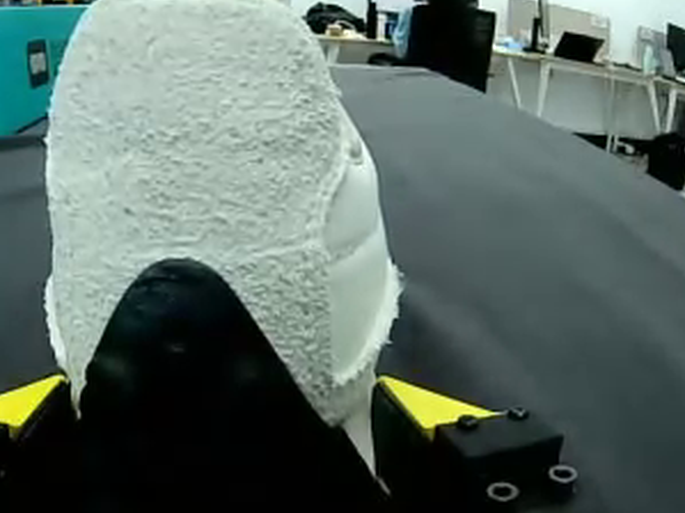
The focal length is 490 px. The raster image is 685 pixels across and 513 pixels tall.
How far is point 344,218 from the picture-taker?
0.093m

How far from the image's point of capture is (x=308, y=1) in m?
2.876

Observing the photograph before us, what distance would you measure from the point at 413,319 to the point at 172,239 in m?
0.133

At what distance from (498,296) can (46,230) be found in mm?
240

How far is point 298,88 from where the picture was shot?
85 mm

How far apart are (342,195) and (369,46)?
2828 mm

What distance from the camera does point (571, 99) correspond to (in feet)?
11.639

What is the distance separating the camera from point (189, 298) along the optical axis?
0.265ft

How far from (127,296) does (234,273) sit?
0.020 m

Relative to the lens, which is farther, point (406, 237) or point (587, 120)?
point (587, 120)

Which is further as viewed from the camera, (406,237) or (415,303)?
(406,237)

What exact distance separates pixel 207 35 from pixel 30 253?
0.626 ft

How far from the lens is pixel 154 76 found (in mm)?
78

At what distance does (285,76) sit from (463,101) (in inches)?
25.65

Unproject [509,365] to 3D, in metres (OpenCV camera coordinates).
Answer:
(0.065, 0.042, 0.175)

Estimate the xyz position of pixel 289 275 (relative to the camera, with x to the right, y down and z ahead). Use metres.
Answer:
(-0.010, 0.004, 0.088)

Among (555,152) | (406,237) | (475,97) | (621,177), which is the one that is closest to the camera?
(406,237)

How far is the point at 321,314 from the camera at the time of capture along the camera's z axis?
0.090 meters

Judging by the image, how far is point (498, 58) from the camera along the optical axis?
2.848 meters

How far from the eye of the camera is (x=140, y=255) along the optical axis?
3.25 inches

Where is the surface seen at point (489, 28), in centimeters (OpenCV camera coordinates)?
(76.4, -105.5, 209.6)

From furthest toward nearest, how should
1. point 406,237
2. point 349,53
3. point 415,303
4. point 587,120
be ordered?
point 587,120 → point 349,53 → point 406,237 → point 415,303

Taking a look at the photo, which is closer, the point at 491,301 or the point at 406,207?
the point at 491,301
